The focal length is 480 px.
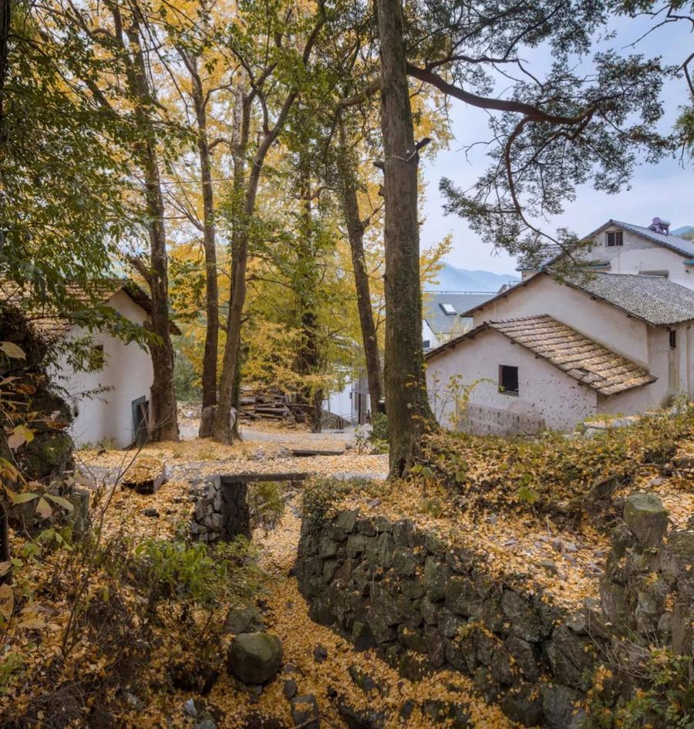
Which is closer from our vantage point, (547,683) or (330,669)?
(547,683)

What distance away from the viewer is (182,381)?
70.9ft

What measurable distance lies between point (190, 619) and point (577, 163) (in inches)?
313

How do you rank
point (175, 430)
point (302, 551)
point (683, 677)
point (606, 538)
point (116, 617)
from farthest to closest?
1. point (175, 430)
2. point (302, 551)
3. point (606, 538)
4. point (116, 617)
5. point (683, 677)

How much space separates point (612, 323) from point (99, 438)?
12946 millimetres

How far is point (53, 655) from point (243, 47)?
7374mm

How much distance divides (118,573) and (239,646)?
1497 mm

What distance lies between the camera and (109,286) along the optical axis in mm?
4070

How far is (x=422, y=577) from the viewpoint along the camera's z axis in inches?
184

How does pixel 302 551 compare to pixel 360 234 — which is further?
pixel 360 234

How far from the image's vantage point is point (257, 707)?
4332 mm

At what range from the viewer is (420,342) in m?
6.12

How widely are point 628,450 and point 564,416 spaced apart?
6.96m

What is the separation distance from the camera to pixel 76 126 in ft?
13.4

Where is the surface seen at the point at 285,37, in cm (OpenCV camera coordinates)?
(-125, -666, 977)

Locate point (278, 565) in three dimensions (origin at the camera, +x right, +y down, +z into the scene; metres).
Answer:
(-1.05, 3.08, 7.34)

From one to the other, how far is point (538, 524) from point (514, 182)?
545cm

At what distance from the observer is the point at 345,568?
5766 millimetres

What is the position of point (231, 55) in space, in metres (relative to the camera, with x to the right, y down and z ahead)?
(-2.24, -6.00, 9.30)

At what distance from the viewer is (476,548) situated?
173 inches

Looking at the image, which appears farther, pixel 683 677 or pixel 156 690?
pixel 156 690

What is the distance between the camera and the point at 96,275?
4.29 metres

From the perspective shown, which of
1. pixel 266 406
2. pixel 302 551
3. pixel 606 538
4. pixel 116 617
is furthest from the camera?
pixel 266 406
